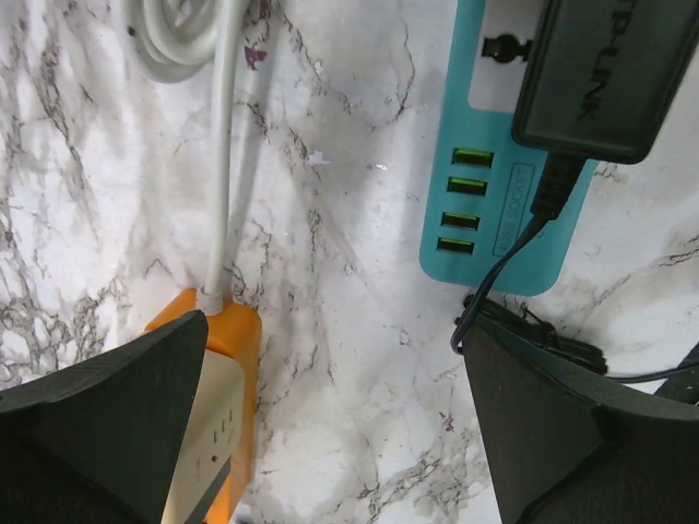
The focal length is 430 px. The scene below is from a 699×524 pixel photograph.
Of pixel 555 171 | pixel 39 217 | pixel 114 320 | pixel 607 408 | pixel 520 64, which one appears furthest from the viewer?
pixel 114 320

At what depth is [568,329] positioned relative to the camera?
7.43 inches

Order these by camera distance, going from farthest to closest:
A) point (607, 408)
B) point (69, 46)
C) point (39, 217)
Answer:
1. point (39, 217)
2. point (69, 46)
3. point (607, 408)

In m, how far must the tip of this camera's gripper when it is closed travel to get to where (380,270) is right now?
0.055

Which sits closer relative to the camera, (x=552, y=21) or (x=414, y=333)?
(x=552, y=21)

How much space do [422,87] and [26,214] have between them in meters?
0.224

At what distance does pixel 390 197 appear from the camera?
181 millimetres

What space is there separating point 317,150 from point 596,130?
0.119 meters

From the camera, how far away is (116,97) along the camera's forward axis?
0.190 meters

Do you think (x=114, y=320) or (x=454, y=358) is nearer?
(x=454, y=358)

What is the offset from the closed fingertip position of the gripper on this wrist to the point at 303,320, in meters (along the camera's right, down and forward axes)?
(-0.019, 0.009, 0.073)

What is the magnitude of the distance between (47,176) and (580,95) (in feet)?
0.804

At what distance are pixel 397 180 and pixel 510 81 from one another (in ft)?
0.205

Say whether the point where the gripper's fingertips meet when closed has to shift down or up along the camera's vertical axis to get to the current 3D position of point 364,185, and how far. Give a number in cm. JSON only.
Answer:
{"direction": "up", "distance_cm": 5.4}

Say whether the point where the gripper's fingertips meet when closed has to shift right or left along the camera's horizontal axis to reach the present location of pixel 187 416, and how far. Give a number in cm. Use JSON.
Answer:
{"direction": "left", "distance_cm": 4.5}

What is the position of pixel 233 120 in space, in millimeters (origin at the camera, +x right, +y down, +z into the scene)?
(-51, -62, 182)

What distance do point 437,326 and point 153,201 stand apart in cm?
15.2

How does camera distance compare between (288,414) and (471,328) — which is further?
(288,414)

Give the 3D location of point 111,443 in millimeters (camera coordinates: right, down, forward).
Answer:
(-52, 38, 91)

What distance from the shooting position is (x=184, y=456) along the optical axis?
158 millimetres

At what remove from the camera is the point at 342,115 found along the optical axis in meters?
0.170

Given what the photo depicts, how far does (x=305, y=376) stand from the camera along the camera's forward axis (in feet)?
0.787

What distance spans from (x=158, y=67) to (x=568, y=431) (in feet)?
0.509

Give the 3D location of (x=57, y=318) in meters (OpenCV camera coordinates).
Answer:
(-0.188, 0.032, 0.269)

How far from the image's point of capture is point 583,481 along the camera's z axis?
72 millimetres

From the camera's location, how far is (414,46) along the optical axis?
153 millimetres

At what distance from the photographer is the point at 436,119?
0.162 metres
